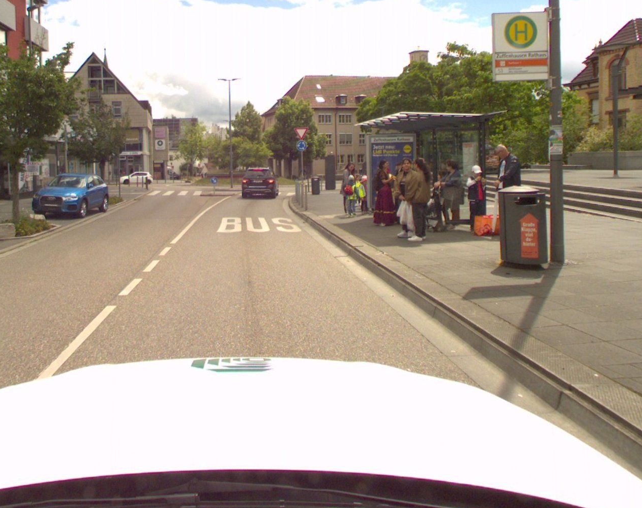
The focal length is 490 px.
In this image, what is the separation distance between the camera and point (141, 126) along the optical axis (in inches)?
2338

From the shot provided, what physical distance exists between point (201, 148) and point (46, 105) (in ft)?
217

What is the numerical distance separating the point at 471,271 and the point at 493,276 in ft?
1.20

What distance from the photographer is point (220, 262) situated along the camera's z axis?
27.3 feet

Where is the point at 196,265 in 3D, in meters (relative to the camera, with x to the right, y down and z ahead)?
(-2.11, 0.20, 8.06)

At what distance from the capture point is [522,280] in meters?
6.45

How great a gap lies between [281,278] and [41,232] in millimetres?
8610

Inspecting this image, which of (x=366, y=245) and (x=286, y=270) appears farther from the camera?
(x=366, y=245)

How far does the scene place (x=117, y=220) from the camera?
53.2 feet

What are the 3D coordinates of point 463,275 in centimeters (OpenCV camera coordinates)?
(167, 22, 668)

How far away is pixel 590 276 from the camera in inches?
261

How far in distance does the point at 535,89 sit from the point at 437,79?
488 centimetres

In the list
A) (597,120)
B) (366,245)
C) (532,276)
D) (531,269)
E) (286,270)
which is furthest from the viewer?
(597,120)

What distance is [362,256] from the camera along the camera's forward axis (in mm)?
8631

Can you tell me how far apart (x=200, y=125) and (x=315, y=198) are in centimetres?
5447

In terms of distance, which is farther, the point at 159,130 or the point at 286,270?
the point at 159,130

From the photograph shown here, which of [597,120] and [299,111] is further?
[299,111]

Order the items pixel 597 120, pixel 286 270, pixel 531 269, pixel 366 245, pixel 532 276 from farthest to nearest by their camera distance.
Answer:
1. pixel 597 120
2. pixel 366 245
3. pixel 286 270
4. pixel 531 269
5. pixel 532 276

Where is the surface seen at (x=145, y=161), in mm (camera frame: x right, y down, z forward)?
(-22985, -11659, 60373)

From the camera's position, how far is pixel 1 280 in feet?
22.3

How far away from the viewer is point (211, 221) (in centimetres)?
1494

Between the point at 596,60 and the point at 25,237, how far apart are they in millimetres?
47123

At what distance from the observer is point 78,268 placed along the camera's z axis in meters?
7.71
